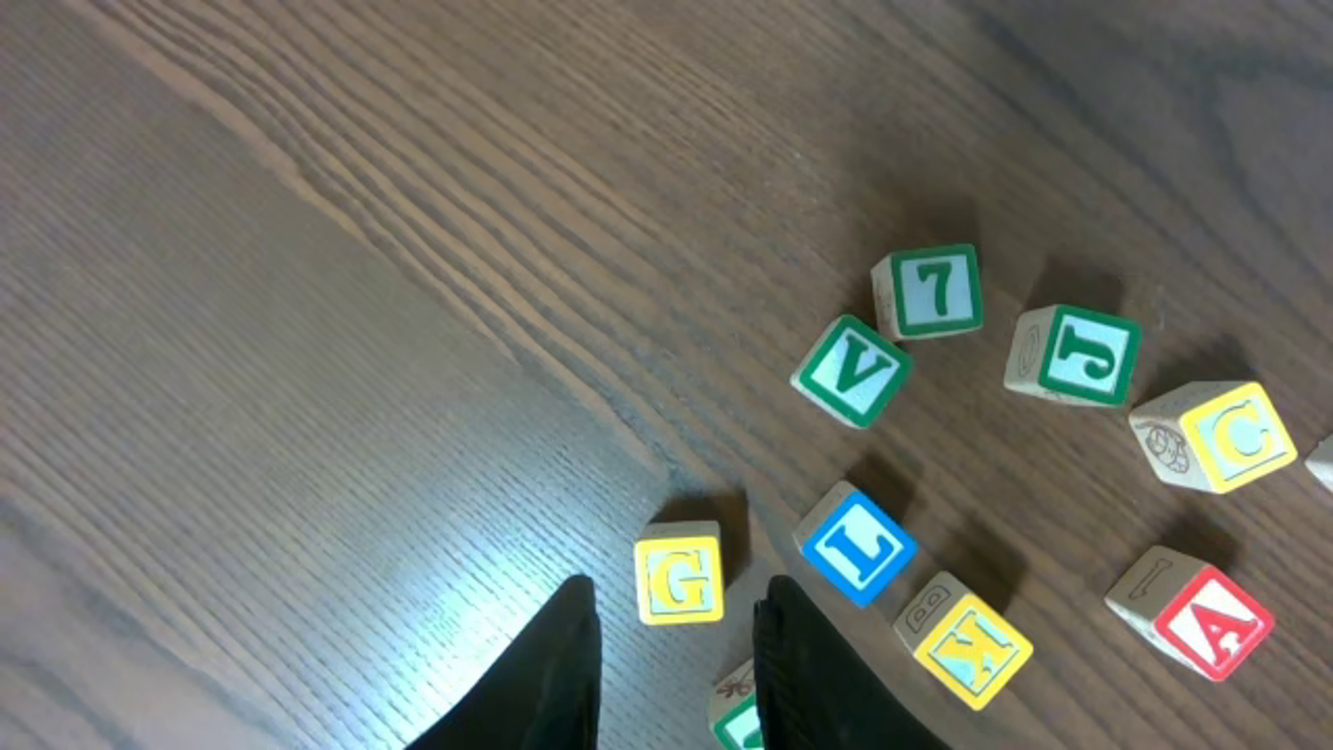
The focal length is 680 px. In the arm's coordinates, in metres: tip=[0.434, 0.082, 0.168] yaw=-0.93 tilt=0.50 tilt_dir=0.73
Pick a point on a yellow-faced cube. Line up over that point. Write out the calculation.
Yellow-faced cube: pixel (677, 548)
Spot straight below the gripper: (690, 481)
Error right in the picture ~ -0.003 m
Error up in the picture ~ -0.021 m
Picture right, in the arm's axes = (cos(yaw), sin(yaw)) = (cos(-0.93), sin(-0.93)) = (0.598, -0.802)
Picture up, in the arm's axes = (-sin(yaw), cos(yaw)) = (0.802, 0.598)
Move = error right * picture right + error up * picture up = -0.003 * (0.598, -0.802) + (-0.021) * (0.802, 0.598) = (-0.019, -0.010) m
New position = tip + move = (0.434, 0.082) + (-0.019, -0.010) = (0.415, 0.072) m
Length of the move = sqrt((-0.019)**2 + (-0.010)**2) = 0.021 m
Lined up before the move (within 0.02 m)? 0.021 >= 0.02, so no
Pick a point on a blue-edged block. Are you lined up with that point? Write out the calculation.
Blue-edged block: pixel (859, 548)
Spot straight below the gripper: (690, 481)
Error right in the picture ~ 0.060 m
Error up in the picture ~ -0.020 m
Picture right, in the arm's axes = (cos(yaw), sin(yaw)) = (cos(-0.93), sin(-0.93)) = (0.598, -0.802)
Picture up, in the arm's axes = (-sin(yaw), cos(yaw)) = (0.802, 0.598)
Move = error right * picture right + error up * picture up = 0.060 * (0.598, -0.802) + (-0.020) * (0.802, 0.598) = (0.020, -0.060) m
New position = tip + move = (0.434, 0.082) + (0.020, -0.060) = (0.454, 0.022) m
Length of the move = sqrt(0.020**2 + (-0.060)**2) = 0.063 m
Lined up (within 0.02 m)? 0.063 >= 0.02, so no
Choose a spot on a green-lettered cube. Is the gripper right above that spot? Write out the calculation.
Green-lettered cube: pixel (854, 371)
Spot straight below the gripper: (690, 481)
Error right in the picture ~ 0.058 m
Error up in the picture ~ 0.041 m
Picture right, in the arm's axes = (cos(yaw), sin(yaw)) = (cos(-0.93), sin(-0.93)) = (0.598, -0.802)
Picture up, in the arm's axes = (-sin(yaw), cos(yaw)) = (0.802, 0.598)
Move = error right * picture right + error up * picture up = 0.058 * (0.598, -0.802) + 0.041 * (0.802, 0.598) = (0.068, -0.022) m
New position = tip + move = (0.434, 0.082) + (0.068, -0.022) = (0.502, 0.060) m
Length of the move = sqrt(0.068**2 + (-0.022)**2) = 0.071 m
Lined up (within 0.02 m)? 0.071 >= 0.02, so no
